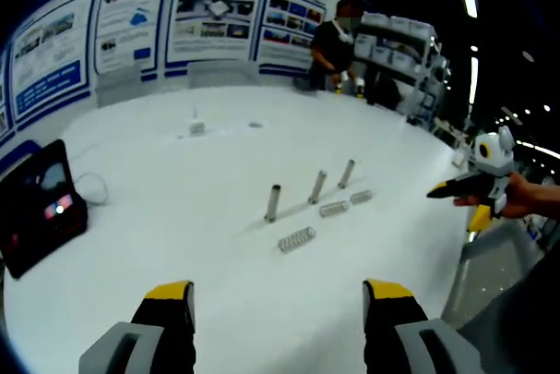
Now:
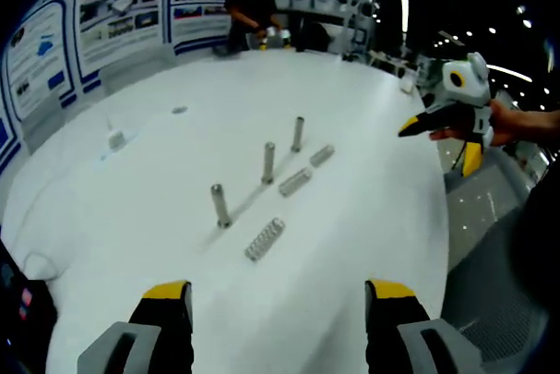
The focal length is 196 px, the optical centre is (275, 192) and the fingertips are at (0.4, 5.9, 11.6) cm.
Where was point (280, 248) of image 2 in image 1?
[306, 250]
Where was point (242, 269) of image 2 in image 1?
[271, 257]
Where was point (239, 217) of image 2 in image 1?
[281, 219]
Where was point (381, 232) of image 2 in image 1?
[389, 267]
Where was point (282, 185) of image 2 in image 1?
[323, 207]
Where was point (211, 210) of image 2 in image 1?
[264, 203]
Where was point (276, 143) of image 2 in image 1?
[328, 173]
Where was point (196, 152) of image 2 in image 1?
[262, 162]
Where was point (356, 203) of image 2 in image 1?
[377, 240]
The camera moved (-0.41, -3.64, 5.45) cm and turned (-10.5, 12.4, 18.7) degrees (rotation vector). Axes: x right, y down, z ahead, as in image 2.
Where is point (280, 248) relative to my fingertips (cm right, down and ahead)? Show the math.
Same point in image 1: (306, 250)
Lens distortion: small
With the camera's turn undone = (306, 250) rotated by (10.5, -12.4, -18.7) degrees = (274, 207)
Shift in y = 207 - 248 = -41 px
Pixels from centre = 207 - 192 = 15 px
Depth = (focal length * move down - pixels from centre * move ahead) / shift = (196 * (-3.64) - 15 * 5.45) / (-41) = (-713.44 - 81.75) / (-41) = -795.19 / (-41) = 19.4 cm
Right of the camera ≈ 0.5 cm
Down from the camera ≈ 5.7 cm
Offset = (right, down, depth) - fingertips = (0.5, 5.7, 19.4) - (0.4, 5.9, 11.6) = (0.1, -0.2, 7.8) cm
Between the fingers? no
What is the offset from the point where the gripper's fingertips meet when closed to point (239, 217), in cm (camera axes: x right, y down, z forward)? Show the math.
Same point in image 1: (281, 219)
Lens distortion: small
With the camera's turn undone = (281, 219) rotated by (10.5, -12.4, -18.7) degrees = (242, 187)
Shift in y = 187 - 217 = -30 px
Pixels from centre = 187 - 192 = -5 px
Depth = (focal length * move down - pixels from centre * move ahead) / shift = (196 * (-3.64) - (-5) * 5.45) / (-30) = (-713.44 - (-27.25)) / (-30) = -686.19 / (-30) = 22.9 cm
Right of the camera = (x - centre x) * depth / focal length = (239 - 275) * 22.9 / 196 = -4.2 cm
Down from the camera = (y - centre y) * depth / focal length = (217 - 192) * 22.9 / 196 = 2.9 cm
Offset = (right, down, depth) - fingertips = (-4.2, 2.9, 22.9) - (0.4, 5.9, 11.6) = (-4.6, -3.0, 11.3) cm
Between the fingers? no
